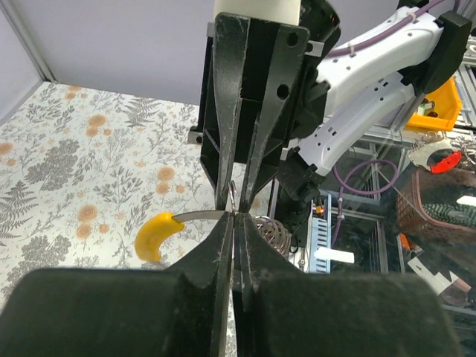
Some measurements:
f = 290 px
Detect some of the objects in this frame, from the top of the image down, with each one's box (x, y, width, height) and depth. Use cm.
- yellow plastic bin: [405, 77, 57, 54]; 77.1 cm
- brown wicker basket: [396, 168, 80, 75]; 65.9 cm
- white paper piece: [314, 248, 41, 15]; 56.8 cm

